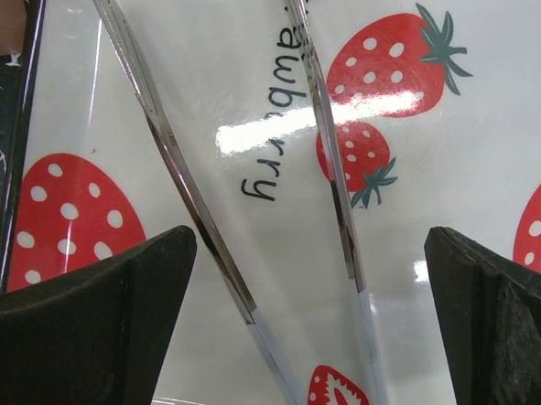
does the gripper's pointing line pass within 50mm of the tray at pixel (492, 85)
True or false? False
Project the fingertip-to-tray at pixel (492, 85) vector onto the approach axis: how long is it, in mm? 71mm
